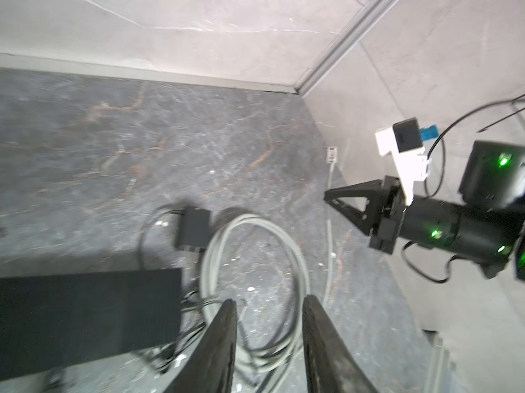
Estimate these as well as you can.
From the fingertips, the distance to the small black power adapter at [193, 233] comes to 209 millimetres.
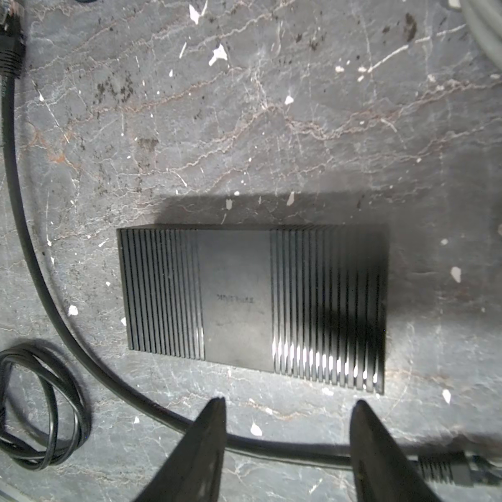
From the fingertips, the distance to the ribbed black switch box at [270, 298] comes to 47 millimetres.
